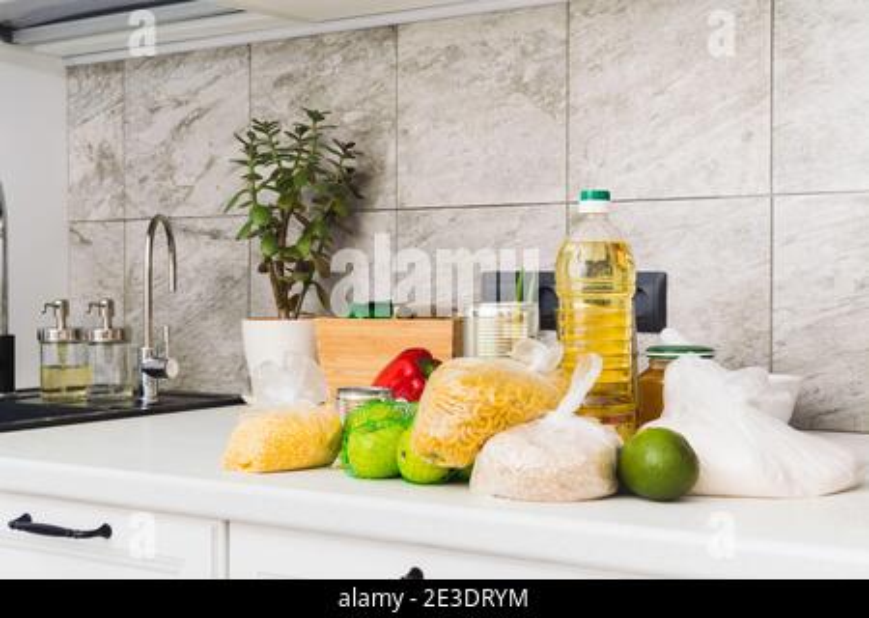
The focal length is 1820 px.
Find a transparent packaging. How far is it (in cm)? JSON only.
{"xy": [599, 311], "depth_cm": 220.0}
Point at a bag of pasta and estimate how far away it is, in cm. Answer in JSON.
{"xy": [483, 400], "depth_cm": 200.2}
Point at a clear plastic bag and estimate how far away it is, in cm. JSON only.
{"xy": [748, 439], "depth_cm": 198.3}
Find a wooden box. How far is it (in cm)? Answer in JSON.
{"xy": [379, 344], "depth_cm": 257.2}
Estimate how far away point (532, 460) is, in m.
1.931
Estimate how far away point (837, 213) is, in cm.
245.5
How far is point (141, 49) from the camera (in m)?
3.152
